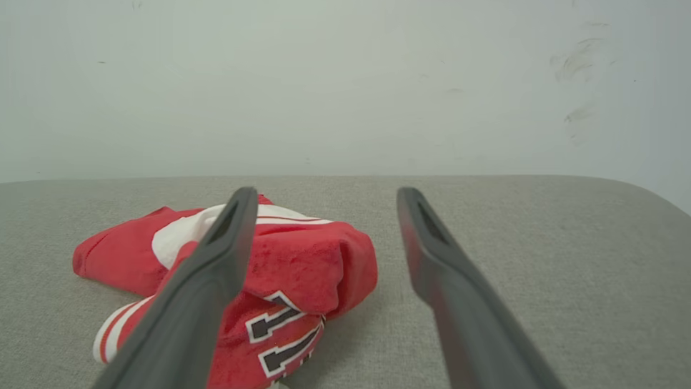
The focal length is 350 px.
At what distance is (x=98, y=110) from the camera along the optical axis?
26.29 inches

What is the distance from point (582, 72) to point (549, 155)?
14.9 cm

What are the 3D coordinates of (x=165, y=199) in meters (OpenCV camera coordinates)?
(-0.233, 0.006, 0.438)

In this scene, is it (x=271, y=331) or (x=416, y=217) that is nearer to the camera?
(x=416, y=217)

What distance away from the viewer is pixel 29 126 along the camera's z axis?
69.9cm

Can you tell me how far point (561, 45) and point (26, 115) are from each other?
1.05 m

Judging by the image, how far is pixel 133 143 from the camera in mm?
696

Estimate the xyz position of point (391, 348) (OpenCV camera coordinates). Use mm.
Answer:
(31, 103, 241)

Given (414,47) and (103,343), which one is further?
(414,47)

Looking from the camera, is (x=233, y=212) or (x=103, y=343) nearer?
(x=233, y=212)

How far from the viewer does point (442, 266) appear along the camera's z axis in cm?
8.0

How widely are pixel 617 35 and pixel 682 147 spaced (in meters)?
0.25

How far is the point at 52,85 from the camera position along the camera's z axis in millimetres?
649

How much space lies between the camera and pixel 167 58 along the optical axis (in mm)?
608

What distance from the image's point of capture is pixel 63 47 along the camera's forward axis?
61.2 centimetres

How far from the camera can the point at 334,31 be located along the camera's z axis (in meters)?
0.57

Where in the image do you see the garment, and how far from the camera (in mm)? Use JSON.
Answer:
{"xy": [290, 267], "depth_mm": 189}

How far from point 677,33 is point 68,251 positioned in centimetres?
88.4
